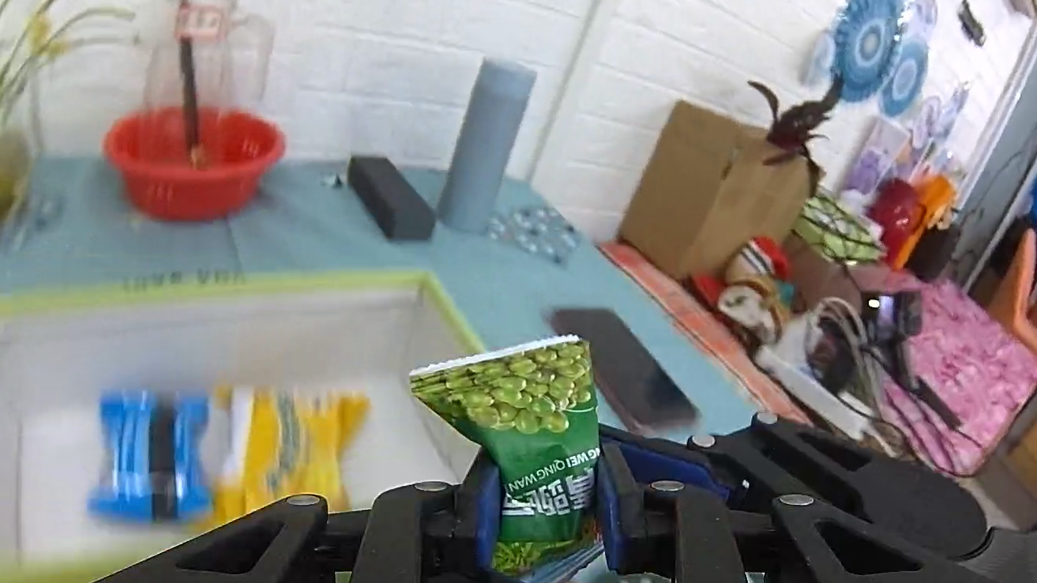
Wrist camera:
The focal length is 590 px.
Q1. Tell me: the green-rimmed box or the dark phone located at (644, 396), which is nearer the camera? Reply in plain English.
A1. It's the green-rimmed box.

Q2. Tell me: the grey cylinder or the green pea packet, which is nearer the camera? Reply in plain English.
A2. It's the green pea packet.

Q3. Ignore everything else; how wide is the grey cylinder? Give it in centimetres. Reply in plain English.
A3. It measures about 5.6 cm.

